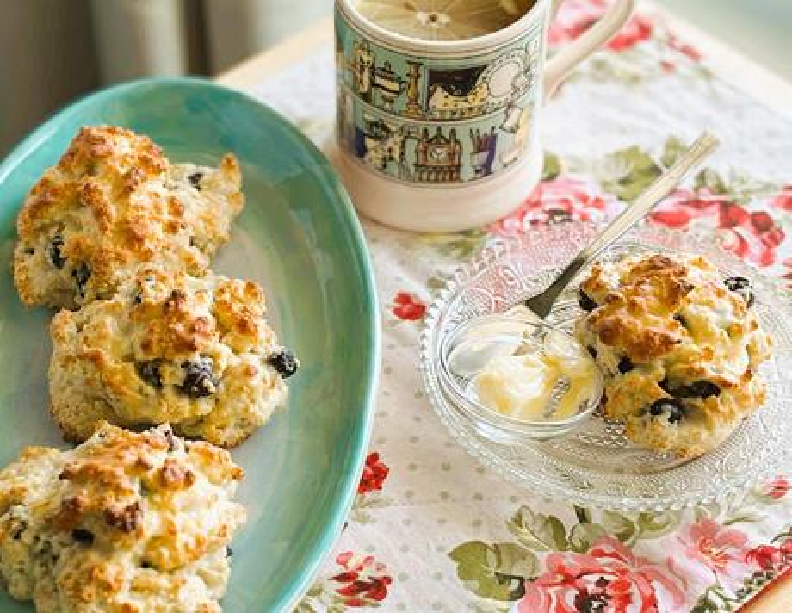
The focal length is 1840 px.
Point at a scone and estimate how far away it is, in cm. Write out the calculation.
Pixel: (169, 359)
Edge pixels: (50, 365), (290, 353)
Apparent span = sqrt((290 - 50)**2 + (365 - 353)**2) = 240 px
Real span ~ 8.1 cm
Distance = focal length * real span / apparent span = 1840 * 8.1 / 240 = 62.1 cm
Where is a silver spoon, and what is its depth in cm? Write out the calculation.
Pixel: (624, 222)
Edge pixels: (531, 310), (715, 136)
Apparent span = sqrt((715 - 531)**2 + (310 - 136)**2) = 253 px
Real span ~ 9.6 cm
Distance = focal length * real span / apparent span = 1840 * 9.6 / 253 = 69.8 cm
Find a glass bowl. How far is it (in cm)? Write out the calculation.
Pixel: (474, 360)
Edge pixels: (448, 334), (570, 431)
Apparent span = sqrt((570 - 448)**2 + (431 - 334)**2) = 156 px
Real span ~ 5.5 cm
Distance = focal length * real span / apparent span = 1840 * 5.5 / 156 = 64.9 cm
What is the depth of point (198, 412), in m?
0.618
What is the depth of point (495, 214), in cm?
72.6
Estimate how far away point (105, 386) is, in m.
0.615
